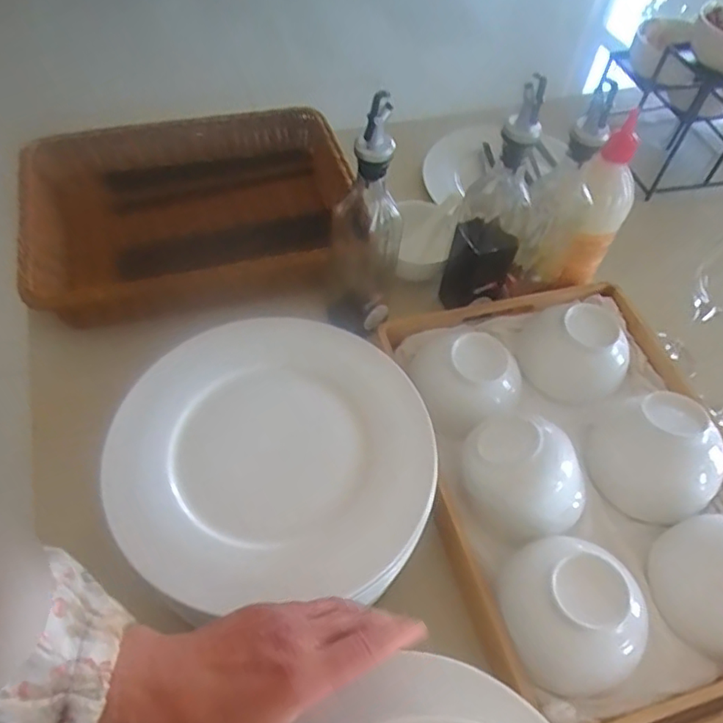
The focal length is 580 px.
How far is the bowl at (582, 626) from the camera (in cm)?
45.3
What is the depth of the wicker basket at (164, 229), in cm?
72.6
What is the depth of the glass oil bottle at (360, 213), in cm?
55.4
